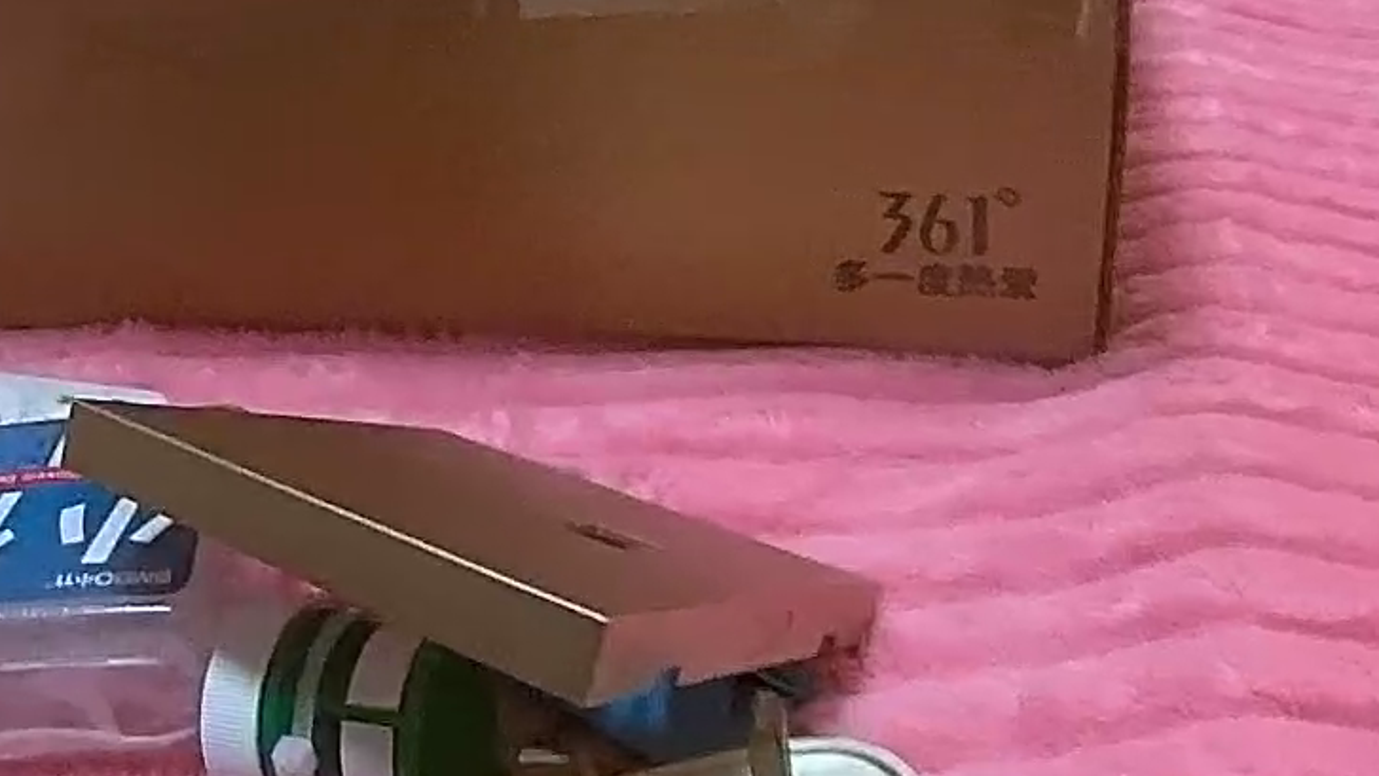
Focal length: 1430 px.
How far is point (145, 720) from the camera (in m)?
0.19
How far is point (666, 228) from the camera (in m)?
0.26
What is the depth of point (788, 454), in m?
0.25
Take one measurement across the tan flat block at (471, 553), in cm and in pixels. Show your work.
Actual size ~ 10.0 cm
Edges: (70, 413), (794, 667)
Size in the image = sqrt((794 - 70)**2 + (667 - 413)**2) = 767 px
